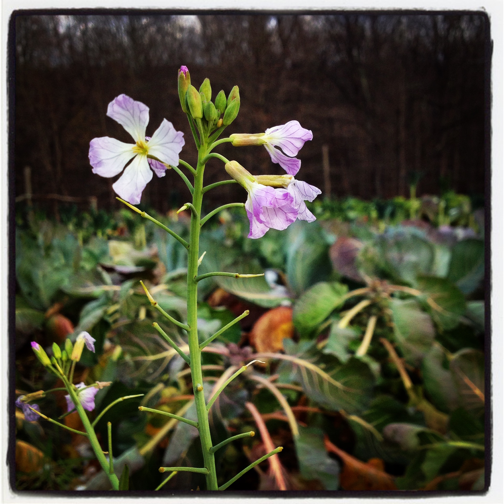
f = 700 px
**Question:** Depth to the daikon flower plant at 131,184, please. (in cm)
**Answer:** 17.0 centimeters.

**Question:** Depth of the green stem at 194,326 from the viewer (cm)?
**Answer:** 17.8 centimeters.

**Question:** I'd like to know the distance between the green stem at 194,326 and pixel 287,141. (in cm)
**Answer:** 5.4 centimeters.

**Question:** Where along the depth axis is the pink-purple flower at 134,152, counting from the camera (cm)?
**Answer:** 17.8 centimeters.

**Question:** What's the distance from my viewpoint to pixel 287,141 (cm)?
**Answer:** 18.4 centimeters.

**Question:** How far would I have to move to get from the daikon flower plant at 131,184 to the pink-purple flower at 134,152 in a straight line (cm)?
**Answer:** 1.2 centimeters.

